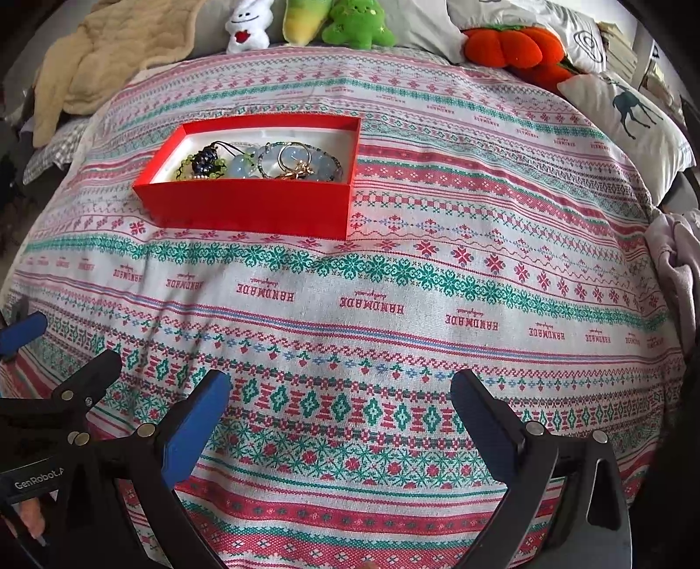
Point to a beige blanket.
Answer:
(101, 57)

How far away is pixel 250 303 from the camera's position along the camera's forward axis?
0.581 feet

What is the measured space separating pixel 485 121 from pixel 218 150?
35.0 centimetres

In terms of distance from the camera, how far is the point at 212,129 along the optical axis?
0.204m

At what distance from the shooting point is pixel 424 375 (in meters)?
0.155

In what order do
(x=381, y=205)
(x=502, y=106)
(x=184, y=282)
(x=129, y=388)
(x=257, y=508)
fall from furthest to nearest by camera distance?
(x=502, y=106), (x=381, y=205), (x=184, y=282), (x=129, y=388), (x=257, y=508)

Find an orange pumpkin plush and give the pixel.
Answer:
(512, 45)

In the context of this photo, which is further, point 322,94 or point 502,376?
point 322,94

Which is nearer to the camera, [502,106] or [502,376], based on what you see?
[502,376]

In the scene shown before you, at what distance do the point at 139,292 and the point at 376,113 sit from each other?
1.040 feet

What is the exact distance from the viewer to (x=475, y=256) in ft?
0.603

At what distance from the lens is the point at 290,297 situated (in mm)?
177

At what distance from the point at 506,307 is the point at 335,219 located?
0.141m

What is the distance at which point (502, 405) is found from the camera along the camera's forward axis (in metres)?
0.074

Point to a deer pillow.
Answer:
(625, 114)

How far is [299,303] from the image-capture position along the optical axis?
0.176m

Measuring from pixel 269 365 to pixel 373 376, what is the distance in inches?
2.50

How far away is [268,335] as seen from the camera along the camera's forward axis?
167 millimetres

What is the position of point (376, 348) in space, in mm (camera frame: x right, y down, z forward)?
(20, 32, 160)

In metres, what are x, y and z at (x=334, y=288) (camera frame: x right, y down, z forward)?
(-0.005, -0.005, 0.177)
